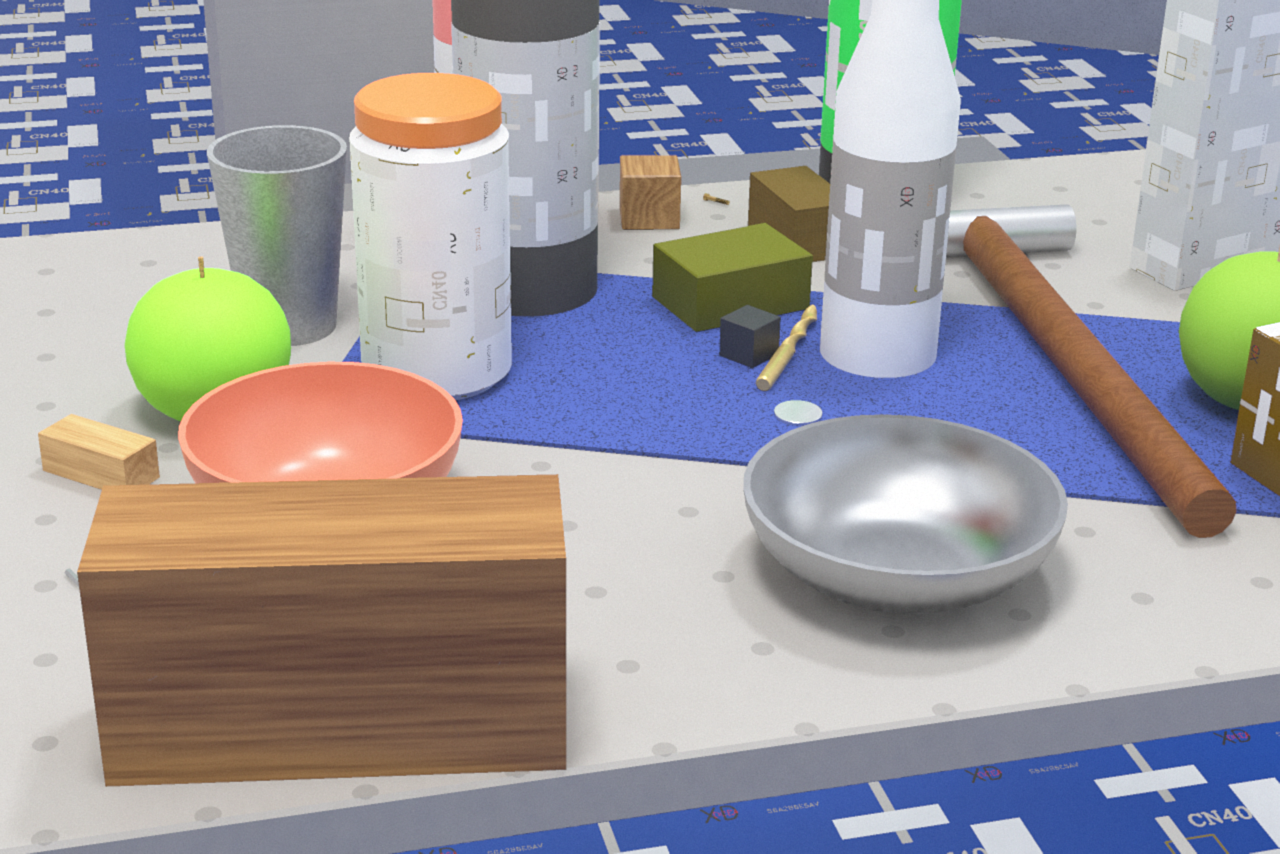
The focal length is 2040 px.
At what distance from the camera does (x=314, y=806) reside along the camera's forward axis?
725 mm

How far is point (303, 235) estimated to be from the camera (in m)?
1.02

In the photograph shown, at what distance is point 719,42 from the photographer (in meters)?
4.08

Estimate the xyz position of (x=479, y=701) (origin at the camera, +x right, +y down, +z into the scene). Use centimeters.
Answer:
(-5.7, 9.8, 72.8)

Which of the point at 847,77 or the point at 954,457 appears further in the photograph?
the point at 847,77

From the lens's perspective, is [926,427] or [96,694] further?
[926,427]

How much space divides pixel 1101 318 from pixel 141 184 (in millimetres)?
2509

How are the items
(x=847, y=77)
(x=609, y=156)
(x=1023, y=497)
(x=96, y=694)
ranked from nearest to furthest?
(x=96, y=694), (x=1023, y=497), (x=847, y=77), (x=609, y=156)

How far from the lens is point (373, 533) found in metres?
0.71

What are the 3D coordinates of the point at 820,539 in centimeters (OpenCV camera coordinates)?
(7.8, 4.9, 88.5)

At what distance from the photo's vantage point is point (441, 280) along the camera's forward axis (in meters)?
0.96

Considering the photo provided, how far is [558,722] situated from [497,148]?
32.2cm

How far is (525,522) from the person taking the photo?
0.72m

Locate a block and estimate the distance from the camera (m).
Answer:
(792,206), 1.149 m

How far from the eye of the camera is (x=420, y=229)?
94.8 centimetres

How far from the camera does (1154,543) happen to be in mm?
895

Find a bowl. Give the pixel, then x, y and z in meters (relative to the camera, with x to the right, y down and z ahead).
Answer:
(903, 511), at (0.117, 0.037, 0.903)

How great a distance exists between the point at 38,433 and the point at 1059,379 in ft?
1.63

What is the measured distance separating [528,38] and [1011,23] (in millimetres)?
3265
